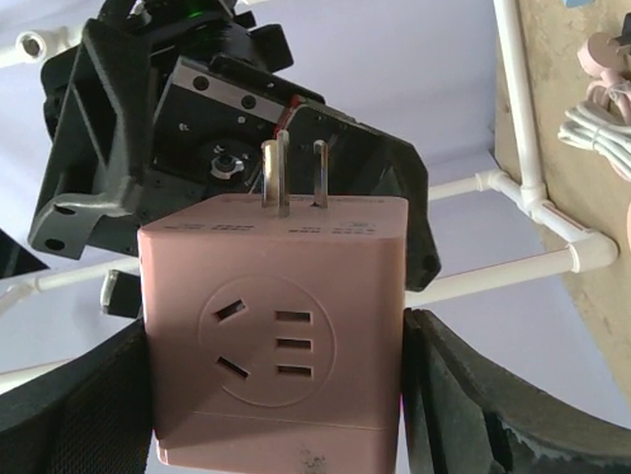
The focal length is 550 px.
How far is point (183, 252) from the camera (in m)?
0.112
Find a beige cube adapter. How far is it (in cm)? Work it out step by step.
Location: (273, 271)
Edge pixels: (143, 300), (402, 312)
Size in the image = √((402 - 143)² + (312 - 300)²) = 259 px
Physical size ≈ 5.5 cm
Distance from the camera = focal length × physical size / size in the image = 550 × 5.5 / 259 = 11.7 cm
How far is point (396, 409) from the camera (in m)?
0.118
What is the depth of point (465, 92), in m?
0.948
